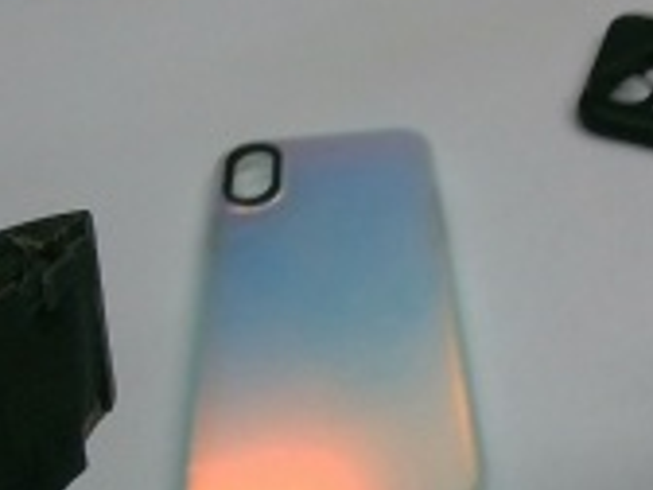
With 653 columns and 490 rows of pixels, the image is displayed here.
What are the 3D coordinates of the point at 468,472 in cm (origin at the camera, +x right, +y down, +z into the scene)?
(3.6, 5.8, 21.3)

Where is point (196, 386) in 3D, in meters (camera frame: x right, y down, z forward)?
(-0.034, 0.038, 0.238)

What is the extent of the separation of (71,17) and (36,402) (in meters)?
0.339

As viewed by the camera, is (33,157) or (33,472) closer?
(33,472)

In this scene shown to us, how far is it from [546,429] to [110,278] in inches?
5.58

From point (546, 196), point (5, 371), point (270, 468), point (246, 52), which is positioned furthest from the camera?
point (246, 52)

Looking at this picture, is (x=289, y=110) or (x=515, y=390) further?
(x=289, y=110)

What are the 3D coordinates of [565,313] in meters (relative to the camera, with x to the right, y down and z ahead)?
(0.071, 0.020, 0.245)

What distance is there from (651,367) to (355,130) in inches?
5.55

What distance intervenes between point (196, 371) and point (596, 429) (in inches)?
4.33

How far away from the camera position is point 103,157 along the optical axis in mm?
316

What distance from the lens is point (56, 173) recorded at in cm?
31.3

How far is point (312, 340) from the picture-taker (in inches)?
9.52

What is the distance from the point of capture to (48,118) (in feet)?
1.105

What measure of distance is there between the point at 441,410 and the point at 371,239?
2.44 inches

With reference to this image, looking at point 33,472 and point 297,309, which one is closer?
point 33,472

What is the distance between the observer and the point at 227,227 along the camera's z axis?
0.890 feet

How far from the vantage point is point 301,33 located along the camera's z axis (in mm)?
363

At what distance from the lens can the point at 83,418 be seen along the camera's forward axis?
87 millimetres

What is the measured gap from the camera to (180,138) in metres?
0.321

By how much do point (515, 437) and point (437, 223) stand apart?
7.8cm

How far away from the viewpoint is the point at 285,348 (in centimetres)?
24.1

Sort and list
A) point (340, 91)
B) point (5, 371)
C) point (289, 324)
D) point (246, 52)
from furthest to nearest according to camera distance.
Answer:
point (246, 52) > point (340, 91) > point (289, 324) > point (5, 371)
